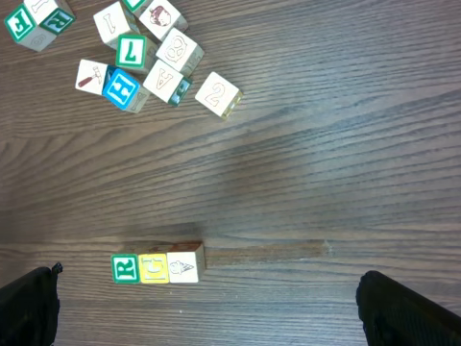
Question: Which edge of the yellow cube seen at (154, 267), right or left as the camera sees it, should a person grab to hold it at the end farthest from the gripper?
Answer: left

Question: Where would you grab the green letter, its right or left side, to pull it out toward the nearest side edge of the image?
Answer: left

